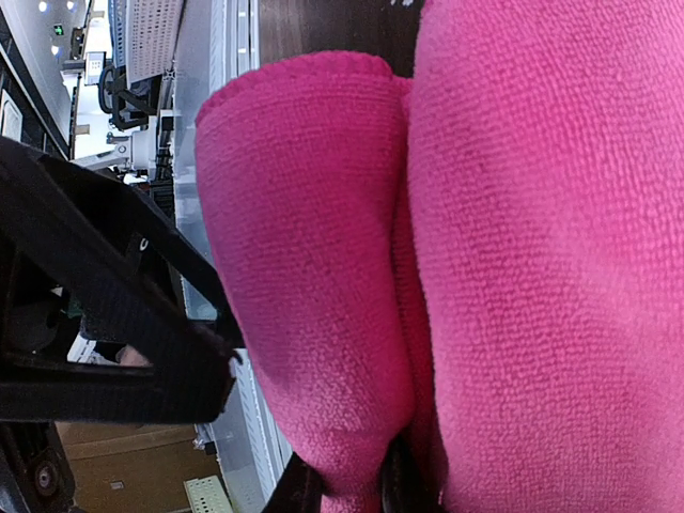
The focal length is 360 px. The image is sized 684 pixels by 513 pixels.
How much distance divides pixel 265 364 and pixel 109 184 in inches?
3.90

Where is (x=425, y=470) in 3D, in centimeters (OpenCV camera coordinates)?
(1.8, 5.1, 7.3)

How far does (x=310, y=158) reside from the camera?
0.062m

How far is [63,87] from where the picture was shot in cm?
261.1

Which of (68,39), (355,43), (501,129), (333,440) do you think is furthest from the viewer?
(68,39)

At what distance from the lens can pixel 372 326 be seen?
0.068 metres

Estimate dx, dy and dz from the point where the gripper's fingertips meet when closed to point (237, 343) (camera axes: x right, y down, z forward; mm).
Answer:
(-42, -22, 33)

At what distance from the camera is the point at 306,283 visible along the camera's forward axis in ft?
0.215

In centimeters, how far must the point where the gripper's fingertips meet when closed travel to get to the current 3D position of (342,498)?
2.0

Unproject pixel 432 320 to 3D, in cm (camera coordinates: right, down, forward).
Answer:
(1.6, 1.2, 6.5)

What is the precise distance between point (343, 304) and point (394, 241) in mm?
17

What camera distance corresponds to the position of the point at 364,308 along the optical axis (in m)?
0.067

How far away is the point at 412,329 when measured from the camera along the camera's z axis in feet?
0.241

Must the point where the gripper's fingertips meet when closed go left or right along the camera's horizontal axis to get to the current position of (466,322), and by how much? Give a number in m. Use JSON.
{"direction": "right", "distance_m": 0.018}

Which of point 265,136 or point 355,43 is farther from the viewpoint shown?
point 355,43

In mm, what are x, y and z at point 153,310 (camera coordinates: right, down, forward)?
(-36, 10, 60)

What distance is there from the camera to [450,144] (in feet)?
0.180

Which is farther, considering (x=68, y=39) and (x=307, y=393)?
(x=68, y=39)

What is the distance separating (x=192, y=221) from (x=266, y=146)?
1.327ft

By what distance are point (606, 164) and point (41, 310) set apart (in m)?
0.154

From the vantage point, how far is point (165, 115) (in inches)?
24.13

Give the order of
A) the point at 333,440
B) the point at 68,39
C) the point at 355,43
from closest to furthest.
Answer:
the point at 333,440 → the point at 355,43 → the point at 68,39

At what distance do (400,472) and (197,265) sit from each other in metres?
0.096

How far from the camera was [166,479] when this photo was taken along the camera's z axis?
2130mm

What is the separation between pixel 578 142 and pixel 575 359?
3.3 centimetres

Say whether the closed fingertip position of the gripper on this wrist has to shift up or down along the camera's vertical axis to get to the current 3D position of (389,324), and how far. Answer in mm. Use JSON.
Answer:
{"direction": "up", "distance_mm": 41}

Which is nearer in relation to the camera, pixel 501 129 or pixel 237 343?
pixel 501 129
